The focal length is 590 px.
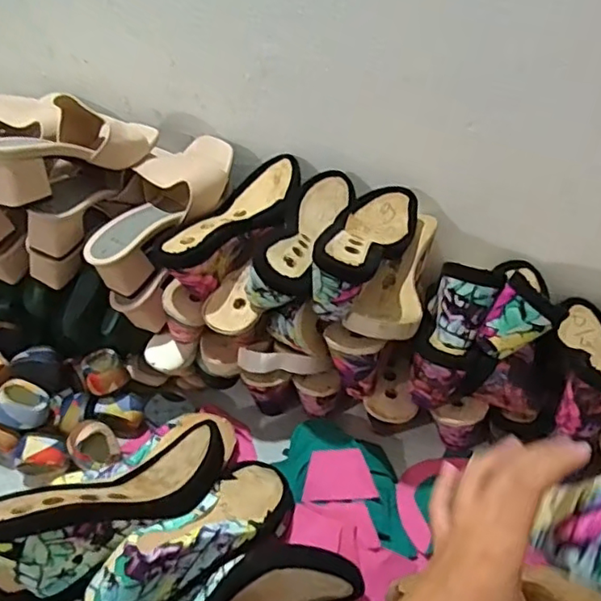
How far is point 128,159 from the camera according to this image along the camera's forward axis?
0.674 meters

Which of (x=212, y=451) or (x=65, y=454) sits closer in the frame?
(x=212, y=451)

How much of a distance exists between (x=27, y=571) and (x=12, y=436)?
23.9cm

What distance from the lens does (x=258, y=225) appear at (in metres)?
0.698

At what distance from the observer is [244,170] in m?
0.765

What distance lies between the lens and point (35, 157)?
0.582 m

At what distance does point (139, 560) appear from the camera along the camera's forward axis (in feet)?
1.589

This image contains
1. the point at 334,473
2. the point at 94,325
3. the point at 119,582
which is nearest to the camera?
the point at 119,582

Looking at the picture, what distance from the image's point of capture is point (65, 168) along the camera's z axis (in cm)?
71.0

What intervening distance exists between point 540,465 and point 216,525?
325mm

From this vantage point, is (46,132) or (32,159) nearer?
(32,159)

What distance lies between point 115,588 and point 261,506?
15.5 cm

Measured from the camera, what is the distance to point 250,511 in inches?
22.46

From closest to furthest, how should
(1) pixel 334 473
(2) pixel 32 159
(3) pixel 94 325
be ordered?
(2) pixel 32 159, (1) pixel 334 473, (3) pixel 94 325

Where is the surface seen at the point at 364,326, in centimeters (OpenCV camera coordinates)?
(6.3, 2.6, 57.5)

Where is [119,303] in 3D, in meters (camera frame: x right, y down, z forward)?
(-0.213, 0.003, 0.685)

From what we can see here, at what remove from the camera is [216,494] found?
575mm

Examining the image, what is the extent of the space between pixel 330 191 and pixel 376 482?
13.45 inches

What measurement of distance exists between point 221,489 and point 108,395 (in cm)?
21.2

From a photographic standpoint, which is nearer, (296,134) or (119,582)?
(119,582)

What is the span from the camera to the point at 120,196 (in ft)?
2.276

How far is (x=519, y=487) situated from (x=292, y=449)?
381 mm

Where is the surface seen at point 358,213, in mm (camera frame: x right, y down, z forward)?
(66, -100, 681)
